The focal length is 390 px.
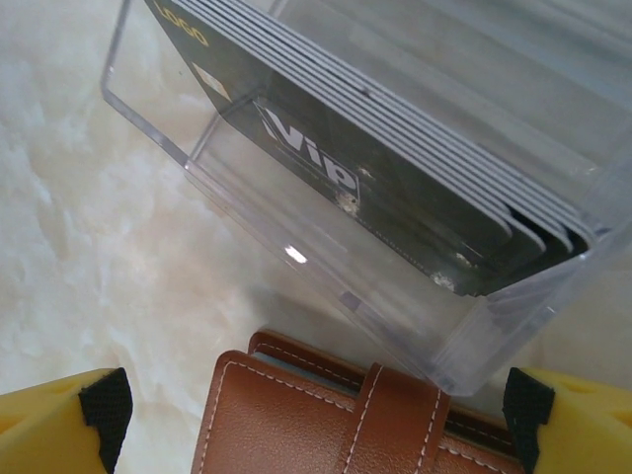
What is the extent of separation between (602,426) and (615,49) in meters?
0.085

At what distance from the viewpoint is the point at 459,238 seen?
6.5 cm

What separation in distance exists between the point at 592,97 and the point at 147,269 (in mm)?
149

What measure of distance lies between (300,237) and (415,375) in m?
0.053

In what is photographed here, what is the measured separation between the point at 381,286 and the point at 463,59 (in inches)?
2.62

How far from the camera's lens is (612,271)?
9.4cm

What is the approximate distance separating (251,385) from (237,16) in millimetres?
91

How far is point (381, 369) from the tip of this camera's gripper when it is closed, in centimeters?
2.1

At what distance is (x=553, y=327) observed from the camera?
0.099 metres

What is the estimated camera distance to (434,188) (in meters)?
0.057

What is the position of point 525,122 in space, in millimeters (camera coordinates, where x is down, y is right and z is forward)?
(-30, 54, 99)

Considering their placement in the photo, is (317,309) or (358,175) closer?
(358,175)

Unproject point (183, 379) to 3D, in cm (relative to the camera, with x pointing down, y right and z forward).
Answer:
(5.1, -4.9, 14.2)

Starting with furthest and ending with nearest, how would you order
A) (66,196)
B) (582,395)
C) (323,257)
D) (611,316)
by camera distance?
1. (66,196)
2. (323,257)
3. (611,316)
4. (582,395)

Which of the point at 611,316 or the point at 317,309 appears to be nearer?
the point at 611,316

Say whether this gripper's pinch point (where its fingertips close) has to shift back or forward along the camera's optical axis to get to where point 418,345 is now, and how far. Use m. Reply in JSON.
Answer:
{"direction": "forward", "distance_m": 0.018}

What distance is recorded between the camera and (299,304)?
0.409 ft

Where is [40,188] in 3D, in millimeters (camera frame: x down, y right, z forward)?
(-23, -120, 167)

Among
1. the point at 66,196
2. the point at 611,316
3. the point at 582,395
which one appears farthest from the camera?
the point at 66,196

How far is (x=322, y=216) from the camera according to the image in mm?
120

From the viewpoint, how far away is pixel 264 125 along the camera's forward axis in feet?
0.314

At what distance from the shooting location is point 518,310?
0.101 m

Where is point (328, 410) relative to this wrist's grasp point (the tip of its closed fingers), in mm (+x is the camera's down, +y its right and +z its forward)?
(9, 3, 9)

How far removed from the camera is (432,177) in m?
0.055

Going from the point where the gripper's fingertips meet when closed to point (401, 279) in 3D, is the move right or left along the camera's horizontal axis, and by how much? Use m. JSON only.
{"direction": "right", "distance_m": 0.024}

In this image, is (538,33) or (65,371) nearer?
(538,33)
